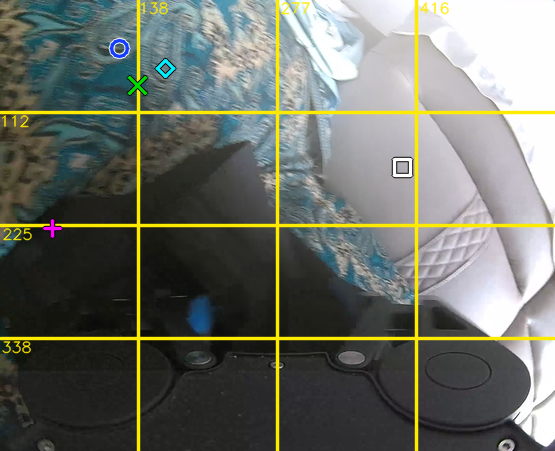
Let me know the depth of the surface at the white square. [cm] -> Estimated at 39.4cm.
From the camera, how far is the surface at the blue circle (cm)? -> It's 9.7cm away.
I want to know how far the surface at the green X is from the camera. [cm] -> I'd say 11.7cm.
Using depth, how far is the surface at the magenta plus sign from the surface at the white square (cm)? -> Estimated: 44.8cm.
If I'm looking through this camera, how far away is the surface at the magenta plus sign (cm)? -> Maybe 8.4cm.
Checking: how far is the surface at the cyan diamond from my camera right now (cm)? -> 12.9cm, roughly.
